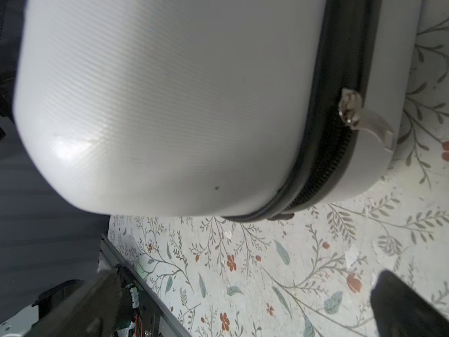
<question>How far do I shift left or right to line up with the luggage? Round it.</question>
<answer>That's 0.03 meters to the left.</answer>
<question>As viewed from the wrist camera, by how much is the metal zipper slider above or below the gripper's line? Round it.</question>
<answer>Move 0.04 meters up.</answer>
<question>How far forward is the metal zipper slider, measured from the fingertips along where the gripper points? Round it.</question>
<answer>0.04 meters in the pointing direction.</answer>
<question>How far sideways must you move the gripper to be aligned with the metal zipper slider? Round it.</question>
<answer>About 0.05 meters to the right, I think.</answer>
